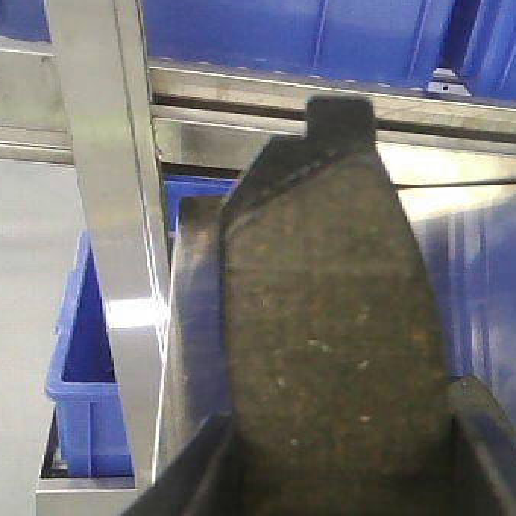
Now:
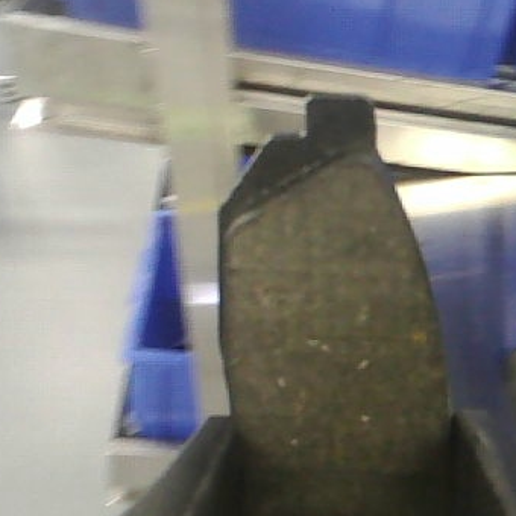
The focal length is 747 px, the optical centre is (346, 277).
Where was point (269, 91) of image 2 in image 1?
[190, 104]
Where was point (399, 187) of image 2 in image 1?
hidden
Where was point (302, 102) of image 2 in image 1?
[229, 116]
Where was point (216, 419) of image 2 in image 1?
on the gripper
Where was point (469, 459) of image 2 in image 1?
on the gripper
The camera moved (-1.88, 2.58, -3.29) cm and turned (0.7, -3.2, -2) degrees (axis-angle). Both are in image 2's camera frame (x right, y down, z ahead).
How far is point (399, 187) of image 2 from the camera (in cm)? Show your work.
Match in image 1: hidden, so can't triangulate
Depth by eye ≈ 68.8 cm
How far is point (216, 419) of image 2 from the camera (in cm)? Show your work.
Match in image 1: it moves with the camera, so can't triangulate
Depth by eye ≈ 11.5 cm
